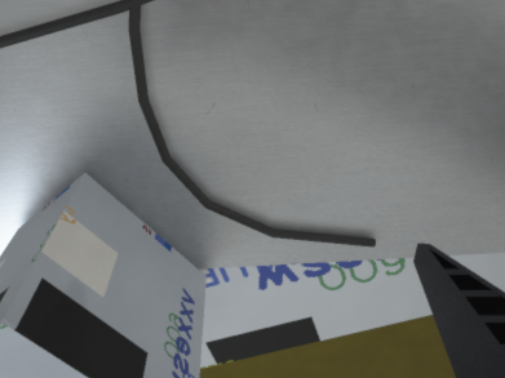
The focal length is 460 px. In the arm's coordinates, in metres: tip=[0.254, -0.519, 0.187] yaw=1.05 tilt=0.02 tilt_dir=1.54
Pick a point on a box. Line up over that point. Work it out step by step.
Box: pixel (79, 330)
Spot straight below the gripper: (214, 87)
Error right in the image: about -0.048 m
Error up in the image: about -0.065 m
Image right, in the arm's axes = (cos(yaw), sin(yaw)) = (cos(1.05), sin(1.05)) = (0.498, 0.867)
Image up, in the arm's axes = (-sin(yaw), cos(yaw)) = (-0.867, 0.498)
Move = error right * image right + error up * image up = -0.048 * (0.498, 0.867) + (-0.065) * (-0.867, 0.498) = (0.032, -0.074) m
New position = tip + move = (0.254, -0.519) + (0.032, -0.074) = (0.286, -0.593) m
Distance to move = sqrt(0.032^2 + (-0.074)^2) = 0.081 m
Already lined up (within 0.02 m)? 0.081 >= 0.02, so no
